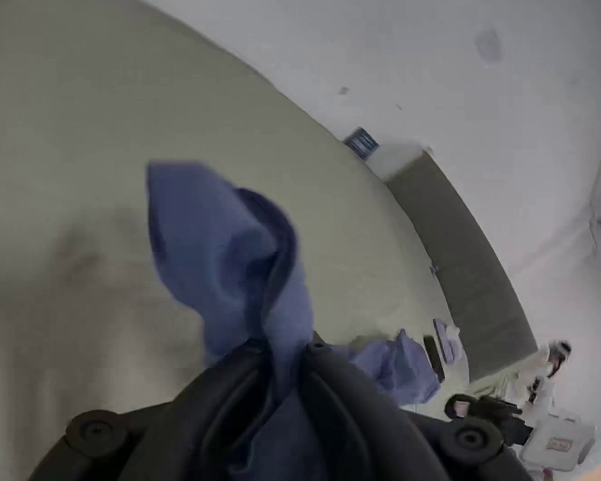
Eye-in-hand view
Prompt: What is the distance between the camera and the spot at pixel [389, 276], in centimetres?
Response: It's roughly 66.9 cm from the lens.

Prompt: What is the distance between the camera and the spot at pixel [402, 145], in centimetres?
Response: It's roughly 129.1 cm from the lens.

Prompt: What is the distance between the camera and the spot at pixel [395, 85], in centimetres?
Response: It's roughly 100.4 cm from the lens.

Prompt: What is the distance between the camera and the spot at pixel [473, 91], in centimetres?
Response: It's roughly 103.7 cm from the lens.

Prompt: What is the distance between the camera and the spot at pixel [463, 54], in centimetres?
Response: It's roughly 86.7 cm from the lens.

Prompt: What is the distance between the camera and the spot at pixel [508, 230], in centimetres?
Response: It's roughly 179.9 cm from the lens.

